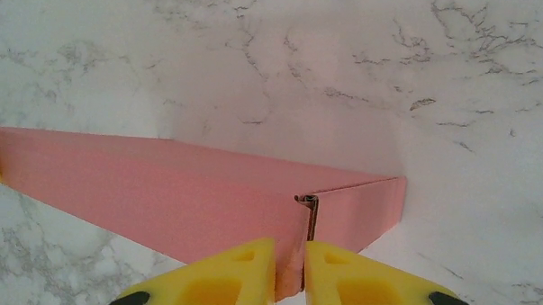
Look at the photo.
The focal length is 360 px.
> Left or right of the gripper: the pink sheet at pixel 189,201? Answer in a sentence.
Relative to the gripper, the pink sheet at pixel 189,201 is on the left.
